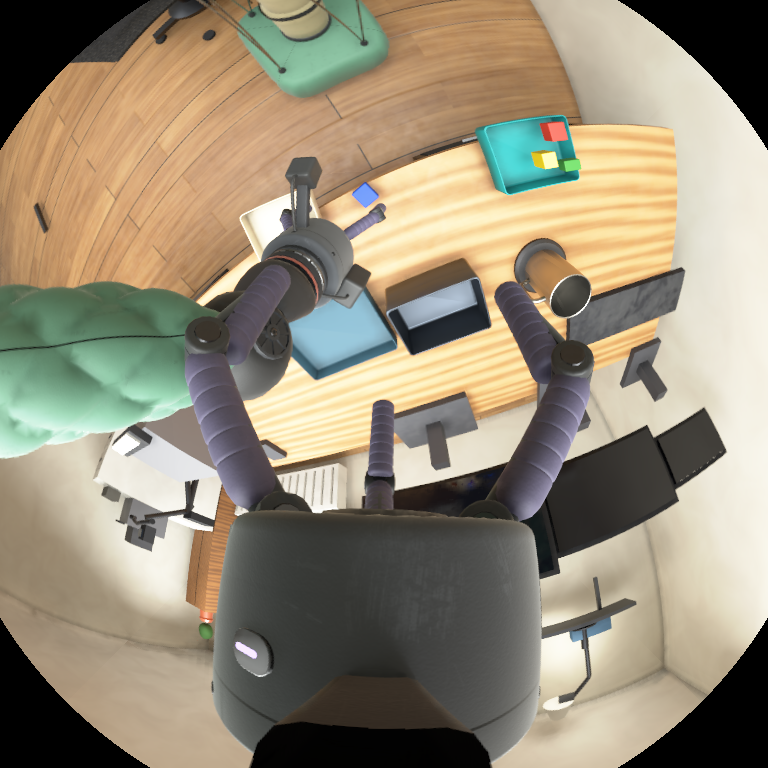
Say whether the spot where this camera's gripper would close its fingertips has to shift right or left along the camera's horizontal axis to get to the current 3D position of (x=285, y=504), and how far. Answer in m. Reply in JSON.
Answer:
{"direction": "left", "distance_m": 0.024}

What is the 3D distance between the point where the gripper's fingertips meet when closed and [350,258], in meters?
0.159

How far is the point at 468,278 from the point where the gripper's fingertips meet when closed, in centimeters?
42.0

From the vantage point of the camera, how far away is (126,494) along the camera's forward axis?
1607 mm

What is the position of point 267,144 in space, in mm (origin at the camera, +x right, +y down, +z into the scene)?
(-501, -1029, 763)

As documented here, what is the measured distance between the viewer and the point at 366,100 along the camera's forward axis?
65.9 centimetres

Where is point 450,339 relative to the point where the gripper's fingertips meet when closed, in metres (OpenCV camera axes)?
(0.148, -0.076, 0.467)

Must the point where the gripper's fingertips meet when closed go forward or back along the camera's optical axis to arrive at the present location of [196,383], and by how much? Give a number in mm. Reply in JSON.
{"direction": "back", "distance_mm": 69}

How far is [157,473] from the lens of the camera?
2.006 meters

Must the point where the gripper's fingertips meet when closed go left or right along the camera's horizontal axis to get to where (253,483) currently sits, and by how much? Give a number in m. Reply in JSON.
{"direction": "left", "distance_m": 0.032}

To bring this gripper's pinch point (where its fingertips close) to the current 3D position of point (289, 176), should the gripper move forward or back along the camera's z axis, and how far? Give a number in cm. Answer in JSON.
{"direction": "forward", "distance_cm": 4.3}

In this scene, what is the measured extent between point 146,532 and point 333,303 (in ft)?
7.641

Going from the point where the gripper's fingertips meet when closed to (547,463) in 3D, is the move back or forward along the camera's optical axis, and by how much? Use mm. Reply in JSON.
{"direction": "back", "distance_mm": 72}

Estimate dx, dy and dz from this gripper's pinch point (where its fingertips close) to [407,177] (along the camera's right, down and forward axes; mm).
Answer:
(41, -361, 276)

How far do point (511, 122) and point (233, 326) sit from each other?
1.753 ft

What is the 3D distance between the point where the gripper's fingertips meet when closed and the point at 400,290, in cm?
46.1

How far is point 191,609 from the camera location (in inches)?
77.40

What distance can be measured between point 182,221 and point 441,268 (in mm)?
1372

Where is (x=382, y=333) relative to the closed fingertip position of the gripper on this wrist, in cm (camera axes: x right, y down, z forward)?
(-0.7, -10.5, 56.2)

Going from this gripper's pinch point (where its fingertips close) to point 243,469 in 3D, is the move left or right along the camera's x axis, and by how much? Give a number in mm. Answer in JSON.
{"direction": "left", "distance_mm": 34}
